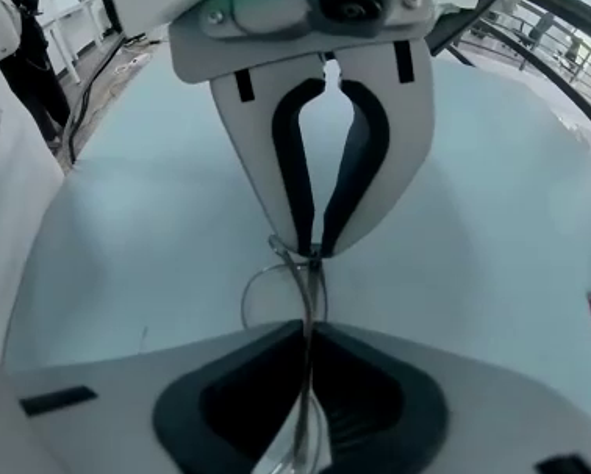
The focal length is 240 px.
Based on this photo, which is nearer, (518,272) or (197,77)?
(197,77)

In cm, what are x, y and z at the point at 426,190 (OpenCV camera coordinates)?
(12.0, -4.2, 19.4)

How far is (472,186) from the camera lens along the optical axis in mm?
196

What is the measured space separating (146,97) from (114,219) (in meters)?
0.195

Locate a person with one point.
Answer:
[5,16]

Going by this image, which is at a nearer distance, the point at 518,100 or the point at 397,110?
the point at 397,110

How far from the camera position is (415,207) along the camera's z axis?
18.6cm

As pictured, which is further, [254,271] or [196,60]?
[254,271]

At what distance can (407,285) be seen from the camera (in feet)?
0.513

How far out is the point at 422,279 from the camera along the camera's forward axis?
15.8cm

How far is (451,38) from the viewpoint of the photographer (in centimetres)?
40.6

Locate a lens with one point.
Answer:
[275,288]

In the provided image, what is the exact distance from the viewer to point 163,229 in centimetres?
17.4

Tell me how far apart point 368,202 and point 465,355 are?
129 mm

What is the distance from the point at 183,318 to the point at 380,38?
0.192 metres

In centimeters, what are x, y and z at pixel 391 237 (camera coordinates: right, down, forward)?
(7.4, 0.1, 17.4)

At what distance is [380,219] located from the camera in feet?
0.406

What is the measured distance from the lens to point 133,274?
0.158 meters

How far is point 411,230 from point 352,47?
5.51 inches
